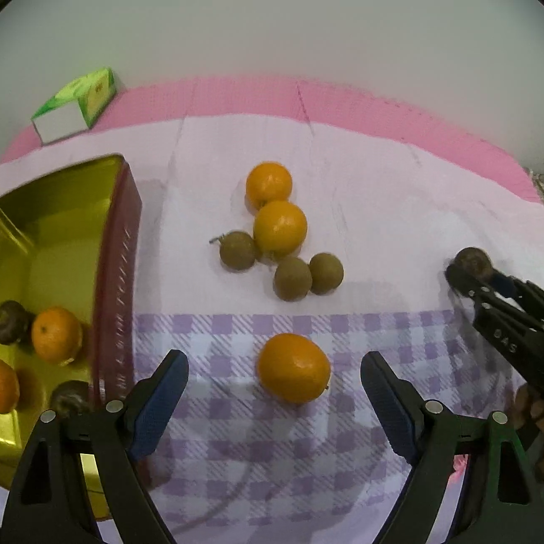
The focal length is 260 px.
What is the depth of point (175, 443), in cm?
12.2
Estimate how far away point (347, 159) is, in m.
0.25
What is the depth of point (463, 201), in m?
0.25
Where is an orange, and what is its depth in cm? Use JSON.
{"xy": [294, 367], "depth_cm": 12.1}
